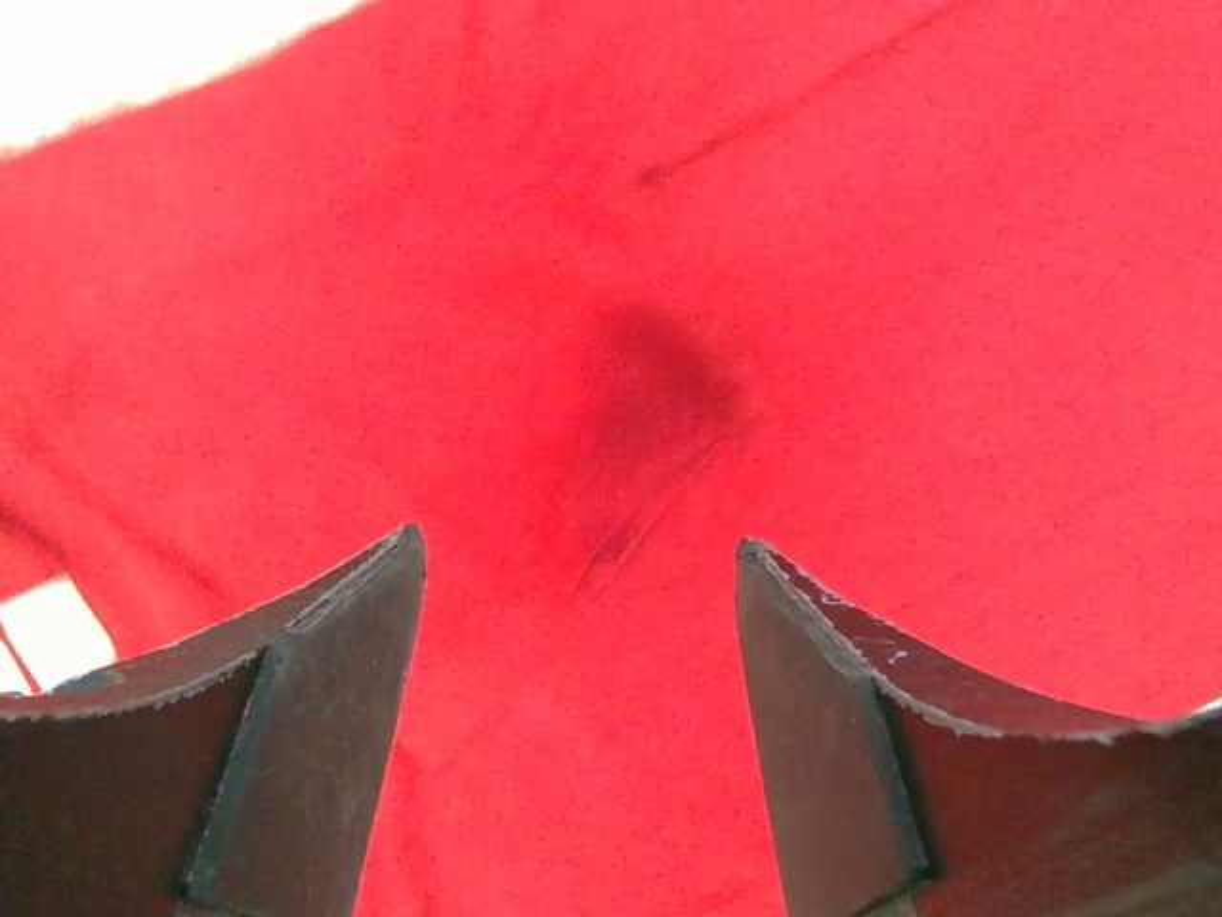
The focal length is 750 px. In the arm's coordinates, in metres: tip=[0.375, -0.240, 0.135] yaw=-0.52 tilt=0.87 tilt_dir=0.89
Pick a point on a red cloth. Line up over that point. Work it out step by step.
Red cloth: at (596, 291)
Spot straight below the gripper: (530, 503)
Error right in the image ≈ 0.023 m
Error up in the image ≈ 0.075 m
Image right, in the arm's axes = (cos(yaw), sin(yaw)) = (cos(-0.52), sin(-0.52)) = (0.868, -0.497)
Image up, in the arm's axes = (-sin(yaw), cos(yaw)) = (0.497, 0.868)
Move = error right * image right + error up * image up = 0.023 * (0.868, -0.497) + 0.075 * (0.497, 0.868) = (0.057, 0.054) m
New position = tip + move = (0.375, -0.240) + (0.057, 0.054) = (0.432, -0.186) m
Length of the move = sqrt(0.057^2 + 0.054^2) = 0.079 m
Lined up already (within 0.02 m)? 0.079 >= 0.02, so no
